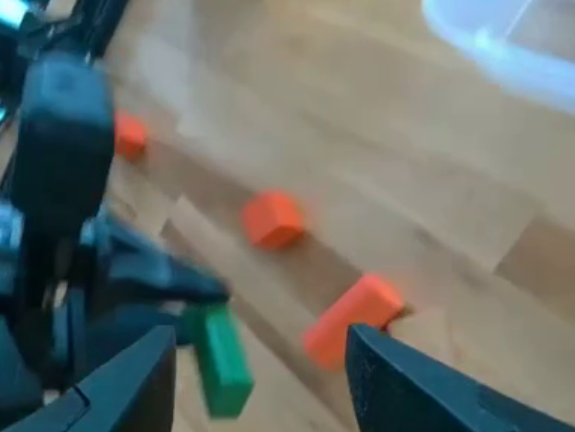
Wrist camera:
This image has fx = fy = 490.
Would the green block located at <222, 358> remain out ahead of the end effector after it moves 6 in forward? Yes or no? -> No
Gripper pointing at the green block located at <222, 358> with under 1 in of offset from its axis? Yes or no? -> No
